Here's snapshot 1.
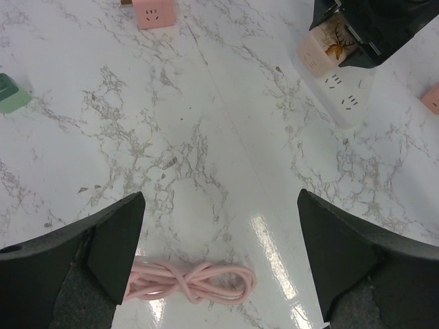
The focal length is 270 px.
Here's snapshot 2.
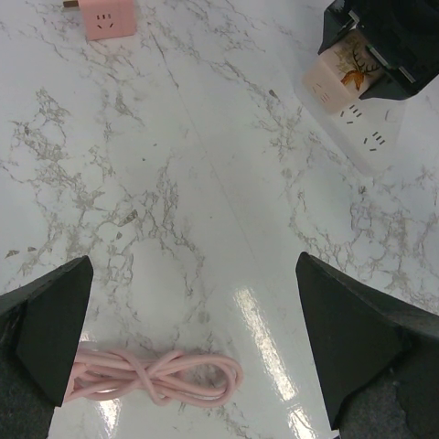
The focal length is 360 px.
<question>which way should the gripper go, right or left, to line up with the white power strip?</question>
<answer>Right.</answer>
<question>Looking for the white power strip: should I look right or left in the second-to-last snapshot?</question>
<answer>Right.</answer>
